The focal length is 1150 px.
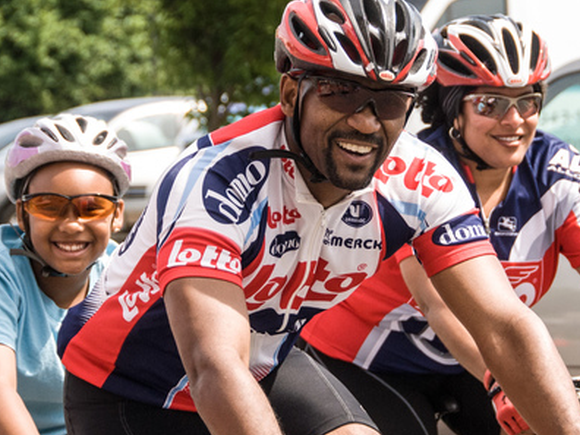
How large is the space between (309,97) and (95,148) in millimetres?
1022

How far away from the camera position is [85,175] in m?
3.42

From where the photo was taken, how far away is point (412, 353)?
3.65 meters

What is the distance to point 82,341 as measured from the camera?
9.36 feet

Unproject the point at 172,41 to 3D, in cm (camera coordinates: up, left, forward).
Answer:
(124, 83, 817)

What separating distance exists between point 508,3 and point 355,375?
18.7ft

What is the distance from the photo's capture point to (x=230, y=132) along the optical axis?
2645 millimetres

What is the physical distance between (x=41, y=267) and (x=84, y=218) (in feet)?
0.61

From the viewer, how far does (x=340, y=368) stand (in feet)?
12.0

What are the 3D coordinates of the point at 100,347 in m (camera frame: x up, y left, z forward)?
(-0.32, 0.46, 2.81)

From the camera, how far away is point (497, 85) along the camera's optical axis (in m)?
3.71

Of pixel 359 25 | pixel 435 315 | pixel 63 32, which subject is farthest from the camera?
pixel 63 32

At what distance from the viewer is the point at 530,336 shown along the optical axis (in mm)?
2638

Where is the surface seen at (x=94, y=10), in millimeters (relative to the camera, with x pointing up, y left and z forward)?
(6259, 5921, 35100)

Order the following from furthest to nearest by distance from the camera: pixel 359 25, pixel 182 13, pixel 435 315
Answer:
pixel 182 13, pixel 435 315, pixel 359 25

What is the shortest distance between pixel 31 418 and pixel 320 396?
0.84m

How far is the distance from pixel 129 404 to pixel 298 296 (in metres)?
0.49

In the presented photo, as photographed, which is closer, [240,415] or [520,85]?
[240,415]

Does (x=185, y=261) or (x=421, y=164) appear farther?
(x=421, y=164)

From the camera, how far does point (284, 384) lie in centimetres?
288

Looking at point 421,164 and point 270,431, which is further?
point 421,164

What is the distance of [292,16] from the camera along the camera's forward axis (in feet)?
9.00

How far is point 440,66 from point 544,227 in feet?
2.09
